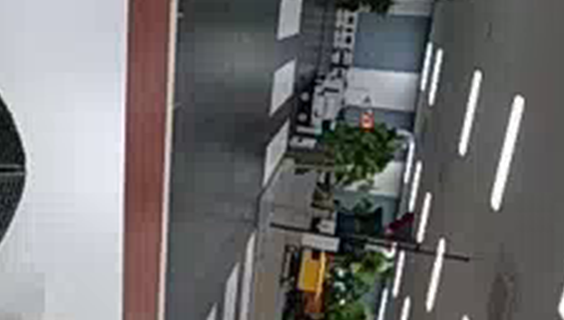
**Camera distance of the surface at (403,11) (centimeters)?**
1348.7 centimeters from the camera.

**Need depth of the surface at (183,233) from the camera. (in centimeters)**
Approximately 382.4 centimeters.

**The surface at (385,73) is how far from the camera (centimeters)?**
That's 1373.0 centimeters.

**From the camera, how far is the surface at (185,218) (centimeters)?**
The depth is 386.5 centimeters.

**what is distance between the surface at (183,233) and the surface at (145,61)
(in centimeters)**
roughly 146.9 centimeters

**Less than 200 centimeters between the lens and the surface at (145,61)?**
no

